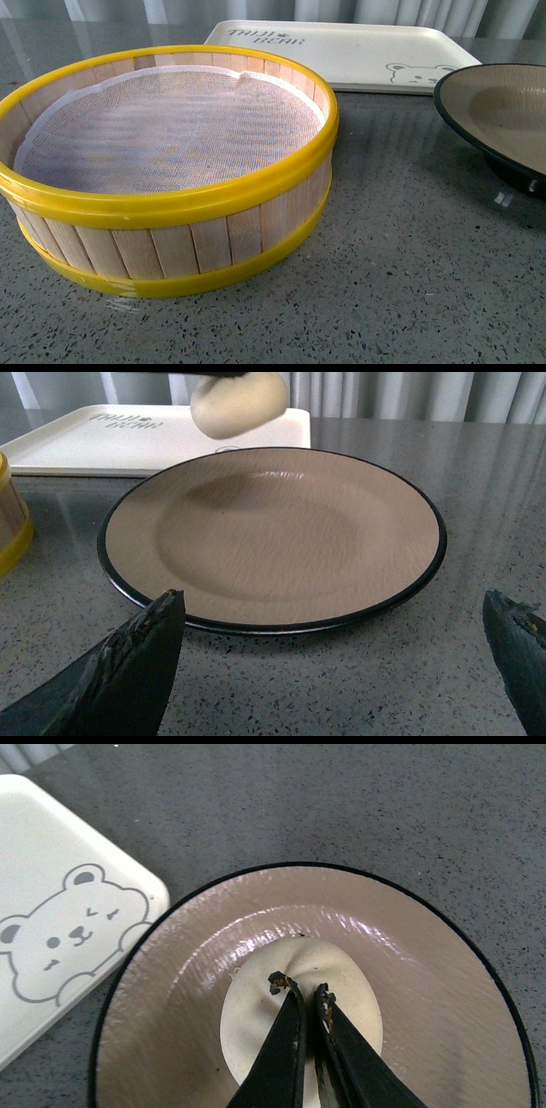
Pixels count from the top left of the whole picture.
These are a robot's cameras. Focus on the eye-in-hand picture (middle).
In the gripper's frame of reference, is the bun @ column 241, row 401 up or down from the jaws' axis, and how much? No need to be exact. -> 2 cm up
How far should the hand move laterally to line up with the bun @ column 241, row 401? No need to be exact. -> 4 cm left
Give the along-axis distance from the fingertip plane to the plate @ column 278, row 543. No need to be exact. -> 15 cm
